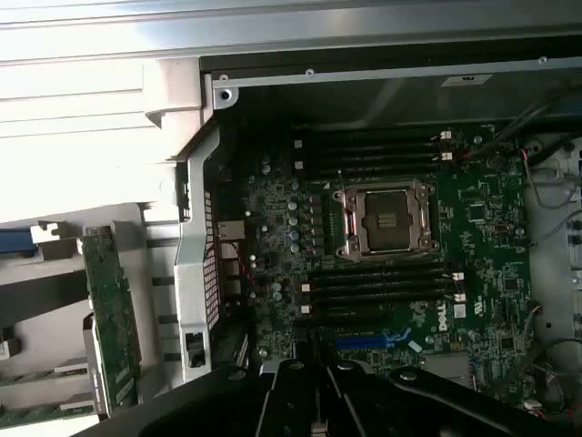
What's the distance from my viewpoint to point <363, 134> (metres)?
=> about 0.358 metres
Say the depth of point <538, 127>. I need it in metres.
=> about 0.358 metres
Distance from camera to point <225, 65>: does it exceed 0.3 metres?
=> no
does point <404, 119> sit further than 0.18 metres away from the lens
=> yes
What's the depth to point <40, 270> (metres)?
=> about 0.361 metres
